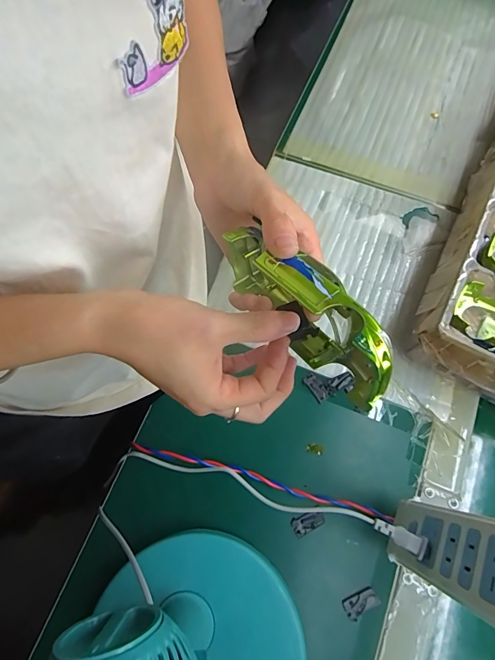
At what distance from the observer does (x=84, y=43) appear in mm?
157

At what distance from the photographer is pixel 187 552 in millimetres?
373

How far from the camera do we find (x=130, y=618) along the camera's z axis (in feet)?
0.695

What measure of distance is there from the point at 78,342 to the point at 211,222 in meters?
0.134

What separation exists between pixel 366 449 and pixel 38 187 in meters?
0.384

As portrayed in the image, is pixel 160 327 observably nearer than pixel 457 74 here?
Yes

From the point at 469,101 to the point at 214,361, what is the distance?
0.624m

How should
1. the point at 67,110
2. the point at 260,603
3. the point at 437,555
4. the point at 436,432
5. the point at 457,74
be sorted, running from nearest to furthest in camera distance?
the point at 67,110 < the point at 437,555 < the point at 260,603 < the point at 436,432 < the point at 457,74

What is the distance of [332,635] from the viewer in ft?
1.182

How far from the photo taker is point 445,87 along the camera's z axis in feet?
1.934

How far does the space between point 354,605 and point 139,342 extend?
34.6 centimetres

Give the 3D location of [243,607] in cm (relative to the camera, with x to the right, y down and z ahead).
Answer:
(-0.4, 25.7, 35.6)

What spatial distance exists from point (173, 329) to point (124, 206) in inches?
3.40

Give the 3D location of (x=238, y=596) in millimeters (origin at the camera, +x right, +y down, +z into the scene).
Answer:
(-9, 250, 361)

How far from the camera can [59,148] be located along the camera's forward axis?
6.93 inches

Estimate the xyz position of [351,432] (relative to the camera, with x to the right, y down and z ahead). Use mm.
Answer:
(115, 113, 425)

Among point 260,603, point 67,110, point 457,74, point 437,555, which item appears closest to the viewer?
point 67,110

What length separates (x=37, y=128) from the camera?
16.3cm

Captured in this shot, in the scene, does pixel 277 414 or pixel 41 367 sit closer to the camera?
pixel 41 367

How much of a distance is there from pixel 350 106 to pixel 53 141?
0.536 m

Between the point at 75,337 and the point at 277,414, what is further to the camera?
the point at 277,414

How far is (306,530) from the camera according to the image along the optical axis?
0.391 meters

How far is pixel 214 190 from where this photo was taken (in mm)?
264
